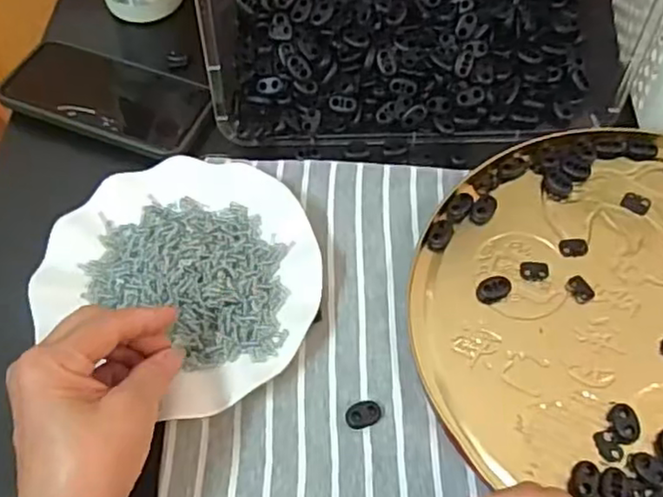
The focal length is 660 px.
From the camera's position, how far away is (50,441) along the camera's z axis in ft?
0.97

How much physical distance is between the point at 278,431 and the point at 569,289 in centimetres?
21.2

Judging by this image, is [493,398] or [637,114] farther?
[637,114]

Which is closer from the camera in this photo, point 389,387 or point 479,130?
point 389,387

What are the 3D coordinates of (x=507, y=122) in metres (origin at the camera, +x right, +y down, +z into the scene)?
(0.132, -0.095, 0.506)

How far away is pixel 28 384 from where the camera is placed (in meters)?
0.30

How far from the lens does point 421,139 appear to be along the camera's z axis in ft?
1.64

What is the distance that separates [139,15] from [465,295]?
1.197 ft

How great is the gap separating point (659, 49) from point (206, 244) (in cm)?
34.1

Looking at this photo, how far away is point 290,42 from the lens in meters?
0.49

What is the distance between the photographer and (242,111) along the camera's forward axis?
0.49 metres

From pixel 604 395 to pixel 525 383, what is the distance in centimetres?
4.7

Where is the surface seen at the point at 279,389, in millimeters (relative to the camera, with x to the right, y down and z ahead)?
(-33, 88, 410)

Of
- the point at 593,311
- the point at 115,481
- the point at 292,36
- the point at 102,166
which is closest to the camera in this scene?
the point at 115,481

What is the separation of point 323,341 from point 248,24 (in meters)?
0.24

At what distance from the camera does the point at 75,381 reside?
30.9 cm

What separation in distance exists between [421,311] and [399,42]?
20.6cm

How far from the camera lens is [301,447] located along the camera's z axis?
1.289 ft

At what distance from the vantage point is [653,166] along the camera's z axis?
49.4 centimetres

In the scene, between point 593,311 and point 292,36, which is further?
point 292,36

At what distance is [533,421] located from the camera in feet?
1.31

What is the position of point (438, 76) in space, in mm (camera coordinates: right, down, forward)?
(79, -128, 497)

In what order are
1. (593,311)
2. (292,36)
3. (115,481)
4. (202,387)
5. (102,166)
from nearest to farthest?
1. (115,481)
2. (202,387)
3. (593,311)
4. (292,36)
5. (102,166)
